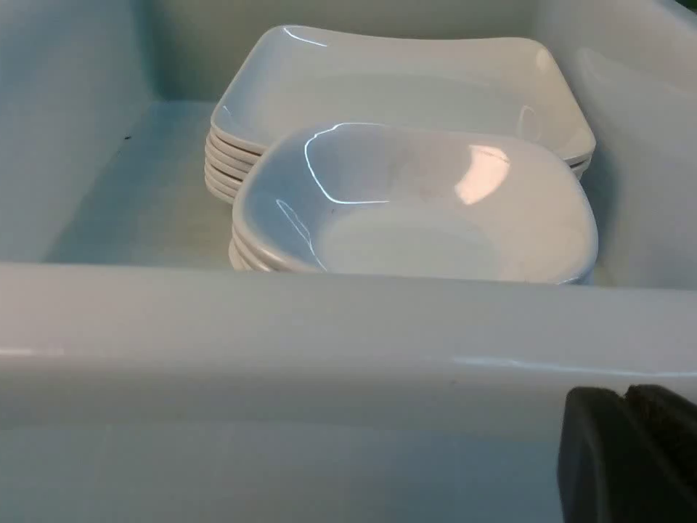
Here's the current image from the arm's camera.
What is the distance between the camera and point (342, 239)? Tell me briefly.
25.5 centimetres, roughly.
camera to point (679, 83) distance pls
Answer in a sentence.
The depth is 34.0 centimetres.
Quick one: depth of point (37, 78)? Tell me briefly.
About 36.8 centimetres.
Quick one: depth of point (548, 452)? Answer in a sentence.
It's 13.5 centimetres away.
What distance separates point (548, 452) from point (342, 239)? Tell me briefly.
Estimated: 13.6 centimetres.
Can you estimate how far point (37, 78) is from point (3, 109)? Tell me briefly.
Just about 4.1 centimetres.
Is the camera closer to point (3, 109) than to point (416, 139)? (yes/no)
no
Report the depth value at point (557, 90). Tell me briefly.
Looks like 45.3 centimetres.
